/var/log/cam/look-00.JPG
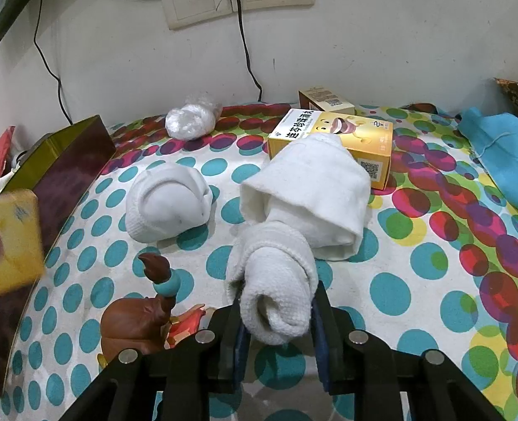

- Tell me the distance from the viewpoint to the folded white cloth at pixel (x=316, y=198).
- 4.4 in
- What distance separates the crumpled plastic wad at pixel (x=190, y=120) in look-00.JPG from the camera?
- 8.9 in
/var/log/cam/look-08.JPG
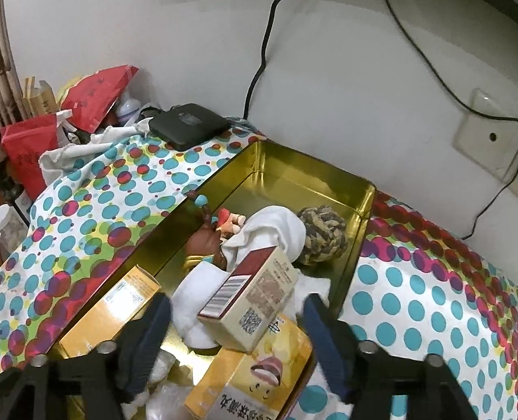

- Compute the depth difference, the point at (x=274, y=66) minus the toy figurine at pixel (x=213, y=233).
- 4.4 in
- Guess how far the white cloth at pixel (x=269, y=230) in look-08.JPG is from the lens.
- 6.9 in
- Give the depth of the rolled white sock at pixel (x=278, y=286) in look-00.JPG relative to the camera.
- 3.2 in
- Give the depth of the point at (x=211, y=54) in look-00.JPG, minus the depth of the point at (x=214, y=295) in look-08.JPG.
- 4.5 in
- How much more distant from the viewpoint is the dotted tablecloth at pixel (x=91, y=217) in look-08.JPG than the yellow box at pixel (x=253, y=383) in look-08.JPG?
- 5.5 in
